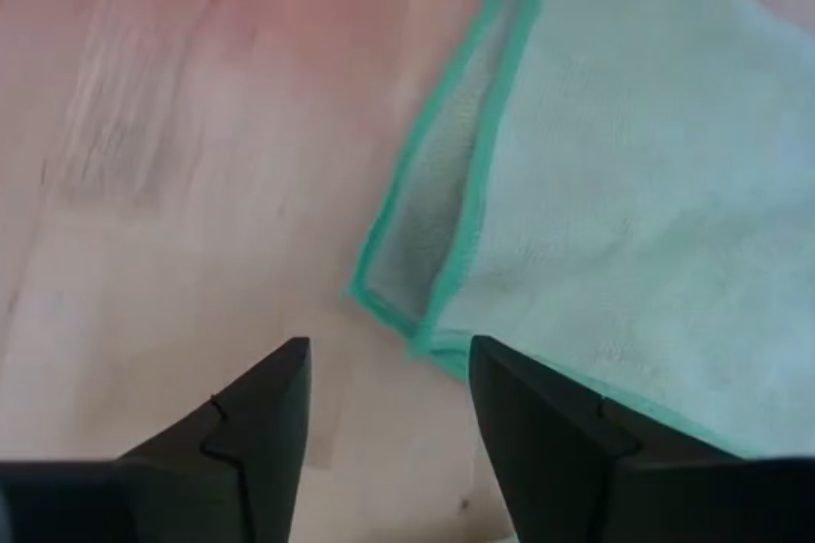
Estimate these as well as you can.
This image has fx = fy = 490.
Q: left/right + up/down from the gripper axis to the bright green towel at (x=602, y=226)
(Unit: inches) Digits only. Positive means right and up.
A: 3.1, 0.5
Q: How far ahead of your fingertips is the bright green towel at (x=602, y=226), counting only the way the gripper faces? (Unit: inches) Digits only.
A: 2.8
